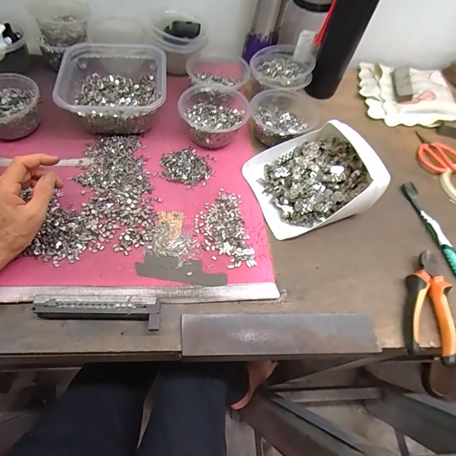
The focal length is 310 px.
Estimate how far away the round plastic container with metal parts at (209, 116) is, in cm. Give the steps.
Edges: (178, 111), (249, 111)
Actual size ~ 12.5 cm
Size in pixels = 249 - 178 = 71 px
Distance from the camera = focal length * actual size / size in pixels = 310 * 12.5 / 71 = 54.6 cm
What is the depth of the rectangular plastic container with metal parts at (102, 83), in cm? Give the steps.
Edges: (53, 89), (166, 89)
Actual size ~ 20.1 cm
Size in pixels = 166 - 53 = 113 px
Distance from the camera = focal length * actual size / size in pixels = 310 * 20.1 / 113 = 55.1 cm
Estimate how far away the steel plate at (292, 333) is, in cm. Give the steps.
Edges: (180, 337), (376, 335)
Actual size ~ 24.6 cm
Size in pixels = sqrt((376 - 180)**2 + (337 - 335)**2) = 196 px
Distance from the camera = focal length * actual size / size in pixels = 310 * 24.6 / 196 = 38.9 cm
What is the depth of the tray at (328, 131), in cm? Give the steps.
Edges: (260, 207), (376, 153)
Actual size ~ 19.9 cm
Size in pixels = sqrt((376 - 260)**2 + (207 - 153)**2) = 128 px
Distance from the camera = focal length * actual size / size in pixels = 310 * 19.9 / 128 = 48.2 cm
